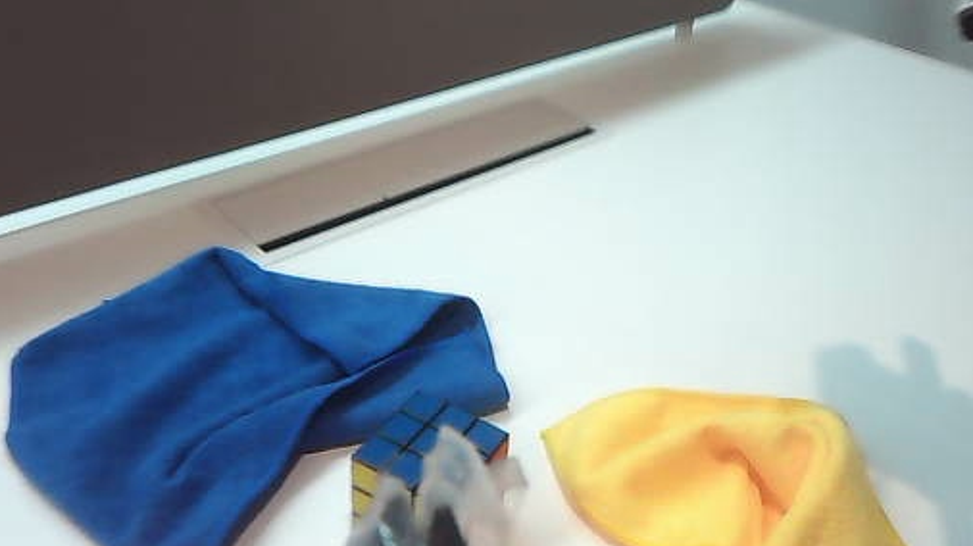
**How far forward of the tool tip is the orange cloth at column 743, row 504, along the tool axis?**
I'd say 9.9 in.

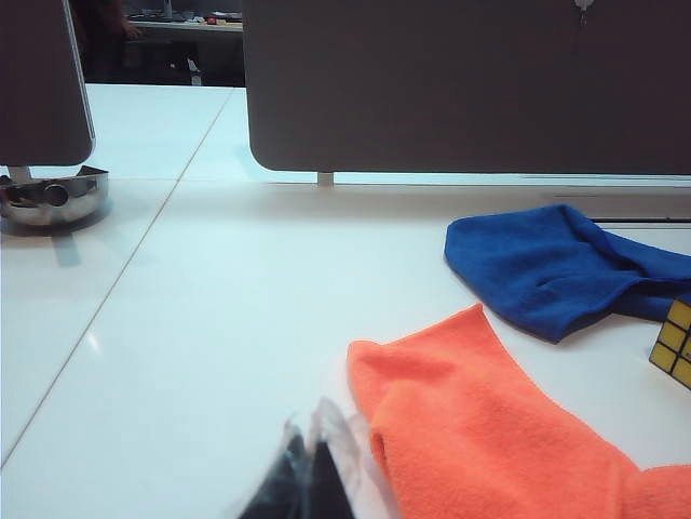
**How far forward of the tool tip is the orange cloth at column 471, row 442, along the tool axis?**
I'd say 5.2 in.

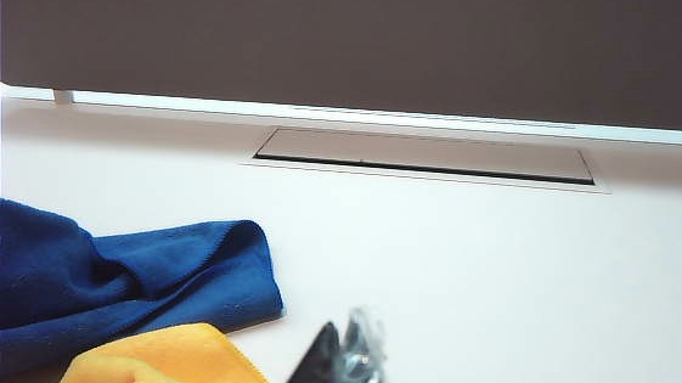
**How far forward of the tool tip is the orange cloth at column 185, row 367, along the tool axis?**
I'd say 4.9 in.

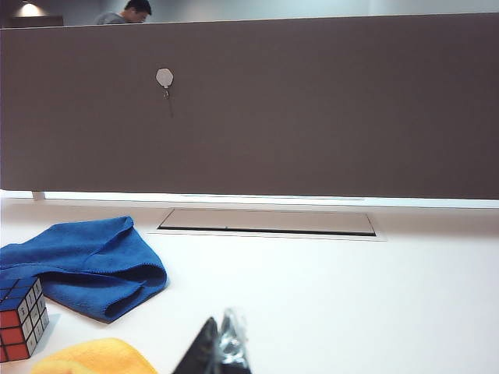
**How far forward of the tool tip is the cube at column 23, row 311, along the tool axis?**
I'd say 6.3 in.

